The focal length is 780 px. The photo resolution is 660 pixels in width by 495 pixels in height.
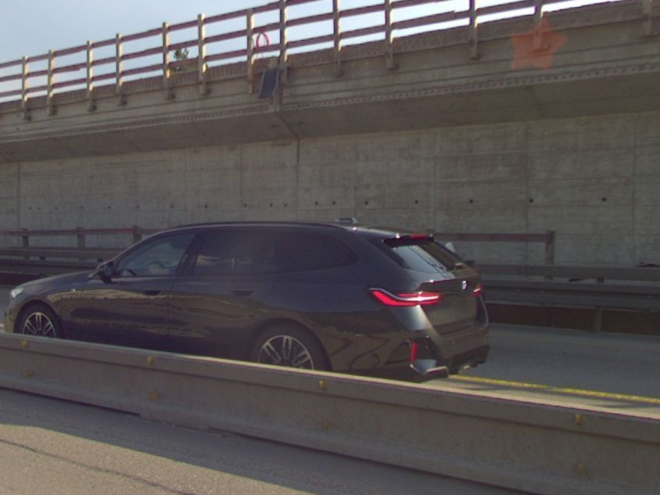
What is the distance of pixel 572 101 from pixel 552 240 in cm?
262

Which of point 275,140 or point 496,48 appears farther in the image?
point 275,140

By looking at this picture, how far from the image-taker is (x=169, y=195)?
65.6 ft

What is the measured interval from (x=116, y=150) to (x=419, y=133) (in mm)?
8371

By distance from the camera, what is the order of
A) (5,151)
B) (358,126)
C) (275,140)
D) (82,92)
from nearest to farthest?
(358,126) < (275,140) < (82,92) < (5,151)

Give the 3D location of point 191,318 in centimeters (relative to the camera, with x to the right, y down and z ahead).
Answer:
(-117, 59, 656)

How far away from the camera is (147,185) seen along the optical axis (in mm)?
20360

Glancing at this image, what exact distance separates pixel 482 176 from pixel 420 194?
1.28m

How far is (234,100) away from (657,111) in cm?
811

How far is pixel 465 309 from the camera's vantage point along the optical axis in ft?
18.5

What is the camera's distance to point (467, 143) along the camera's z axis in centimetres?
1627

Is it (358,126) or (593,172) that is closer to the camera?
(593,172)

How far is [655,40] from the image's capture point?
45.1ft

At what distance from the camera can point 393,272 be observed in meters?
6.00

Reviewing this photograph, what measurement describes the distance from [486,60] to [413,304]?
1011cm

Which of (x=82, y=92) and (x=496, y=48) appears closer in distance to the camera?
(x=496, y=48)

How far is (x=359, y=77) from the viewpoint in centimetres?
1612

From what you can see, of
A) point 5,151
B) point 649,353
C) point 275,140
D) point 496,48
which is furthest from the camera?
point 5,151

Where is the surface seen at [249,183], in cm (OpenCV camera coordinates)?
(-196, -149, 1877)

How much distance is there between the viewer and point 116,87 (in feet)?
62.6

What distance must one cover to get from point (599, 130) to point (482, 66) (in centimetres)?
230

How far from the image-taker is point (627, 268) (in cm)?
1349

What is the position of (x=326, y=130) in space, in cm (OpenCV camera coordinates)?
(-13, -250, 1749)
